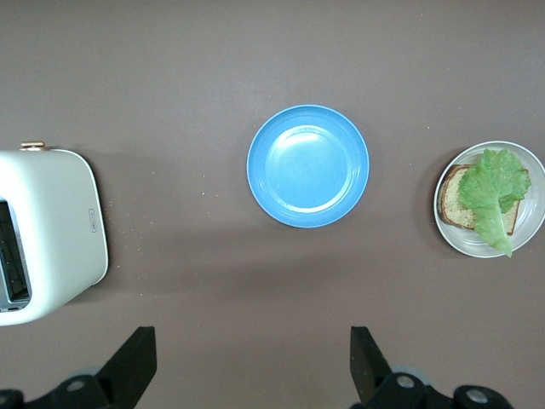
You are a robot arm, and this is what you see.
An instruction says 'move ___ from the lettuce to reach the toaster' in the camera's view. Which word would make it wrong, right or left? right
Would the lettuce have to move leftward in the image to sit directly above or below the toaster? yes
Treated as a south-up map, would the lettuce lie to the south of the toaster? yes
